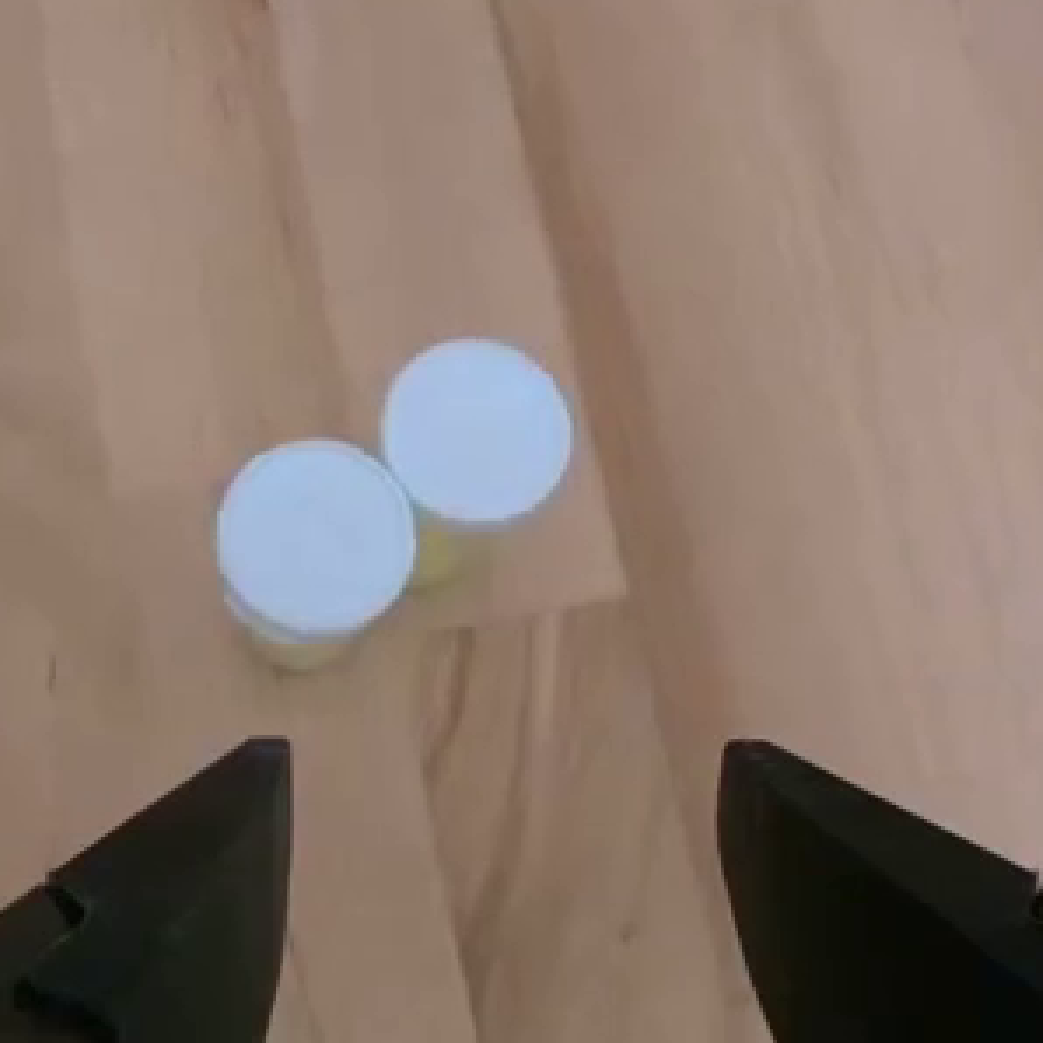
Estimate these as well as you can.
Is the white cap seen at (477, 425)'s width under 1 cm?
No
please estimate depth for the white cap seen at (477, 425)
I'd estimate 0.156 m.
